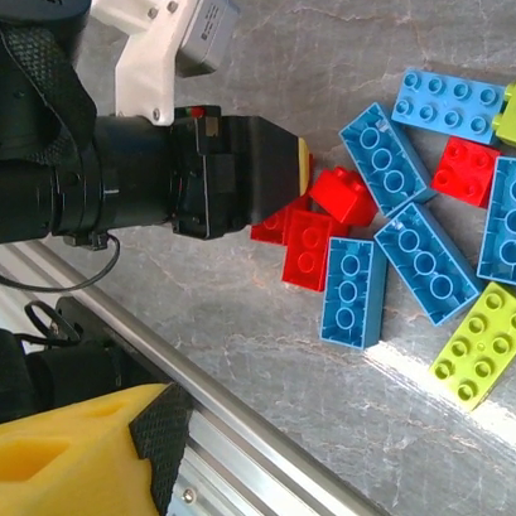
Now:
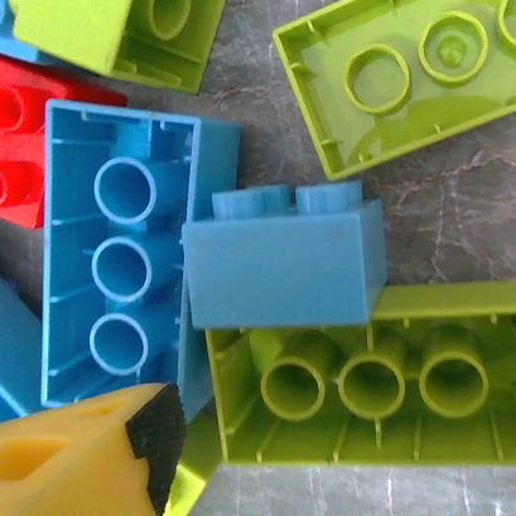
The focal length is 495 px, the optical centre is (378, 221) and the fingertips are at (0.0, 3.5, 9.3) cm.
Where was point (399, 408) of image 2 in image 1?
out of view
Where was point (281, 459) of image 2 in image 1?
out of view
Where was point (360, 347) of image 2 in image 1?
out of view
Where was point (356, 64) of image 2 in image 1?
out of view
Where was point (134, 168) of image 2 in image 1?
out of view
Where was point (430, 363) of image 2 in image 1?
out of view
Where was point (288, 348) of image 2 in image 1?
out of view
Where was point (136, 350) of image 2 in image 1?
out of view
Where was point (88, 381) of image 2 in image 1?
[494, 269]
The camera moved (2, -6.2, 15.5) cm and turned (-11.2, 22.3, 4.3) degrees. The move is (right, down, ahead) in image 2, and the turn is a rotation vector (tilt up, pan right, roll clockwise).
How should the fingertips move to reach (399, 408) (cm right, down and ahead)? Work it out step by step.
Match in image 1: out of view, so can't triangulate
Depth ≈ 10.7 cm
Right of the camera = (x - centre x) * depth / focal length = (399 - 378) * 10.7 / 495 = 0.5 cm
Down from the camera = (y - centre y) * depth / focal length = (408 - 221) * 10.7 / 495 = 4.0 cm
From the fingertips = (right, down, depth) - fingertips = (0.5, 4.0, 10.7) - (0.0, 3.5, 9.3) = (0.5, 0.5, 1.4) cm
Between the fingers? maybe
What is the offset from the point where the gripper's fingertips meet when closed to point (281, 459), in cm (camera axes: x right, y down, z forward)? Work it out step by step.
Match in image 1: out of view, so can't triangulate
Depth ≈ 9.9 cm
Right of the camera = (x - centre x) * depth / focal length = (281 - 378) * 9.9 / 495 = -1.9 cm
Down from the camera = (y - centre y) * depth / focal length = (459 - 221) * 9.9 / 495 = 4.8 cm
From the fingertips = (right, down, depth) - fingertips = (-1.9, 4.8, 9.9) - (0.0, 3.5, 9.3) = (-1.9, 1.3, 0.6) cm
Between the fingers? maybe
